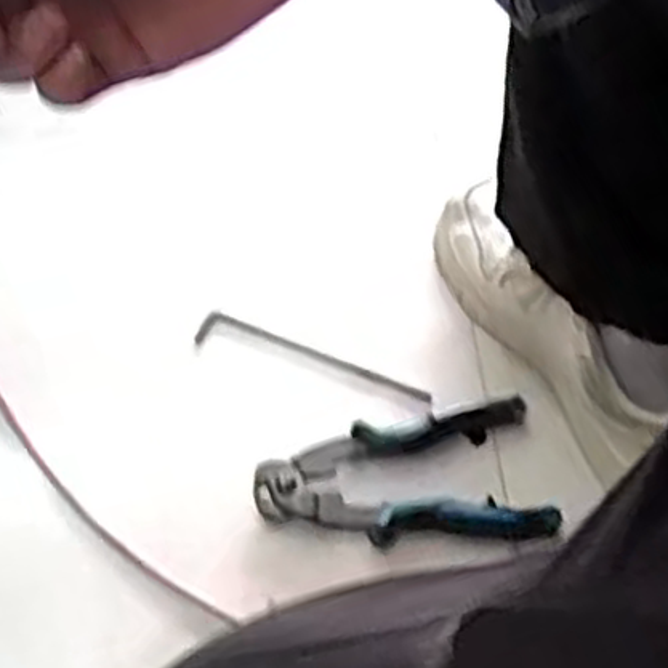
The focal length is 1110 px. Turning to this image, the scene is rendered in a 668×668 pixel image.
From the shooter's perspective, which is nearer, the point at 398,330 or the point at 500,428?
the point at 500,428

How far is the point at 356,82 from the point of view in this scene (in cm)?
70.7

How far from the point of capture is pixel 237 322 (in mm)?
782

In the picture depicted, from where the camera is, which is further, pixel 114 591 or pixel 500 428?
pixel 500 428

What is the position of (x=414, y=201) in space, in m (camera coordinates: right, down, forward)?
(0.058, -0.097, 0.805)

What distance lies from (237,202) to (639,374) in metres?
0.284

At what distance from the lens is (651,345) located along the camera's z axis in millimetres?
650

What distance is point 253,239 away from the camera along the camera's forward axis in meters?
0.780

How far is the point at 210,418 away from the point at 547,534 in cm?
25.7

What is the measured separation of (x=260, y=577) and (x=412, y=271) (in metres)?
0.288

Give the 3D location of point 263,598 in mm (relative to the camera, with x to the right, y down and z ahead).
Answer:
(-41, 152, 647)

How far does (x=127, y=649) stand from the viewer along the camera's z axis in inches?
25.17

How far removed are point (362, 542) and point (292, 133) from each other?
26.4cm

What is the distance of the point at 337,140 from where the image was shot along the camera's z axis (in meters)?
0.743

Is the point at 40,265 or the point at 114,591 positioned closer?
the point at 114,591

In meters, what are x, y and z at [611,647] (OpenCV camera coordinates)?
(0.091, 0.103, 0.374)

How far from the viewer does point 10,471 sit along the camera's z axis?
0.698 m

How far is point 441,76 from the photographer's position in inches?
28.45

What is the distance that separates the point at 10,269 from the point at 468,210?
1.067ft

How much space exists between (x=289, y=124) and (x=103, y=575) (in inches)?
12.03

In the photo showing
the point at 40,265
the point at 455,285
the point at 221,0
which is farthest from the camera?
the point at 455,285

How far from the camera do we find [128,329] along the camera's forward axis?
2.573 feet

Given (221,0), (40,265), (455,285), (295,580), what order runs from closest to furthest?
(221,0) → (295,580) → (40,265) → (455,285)
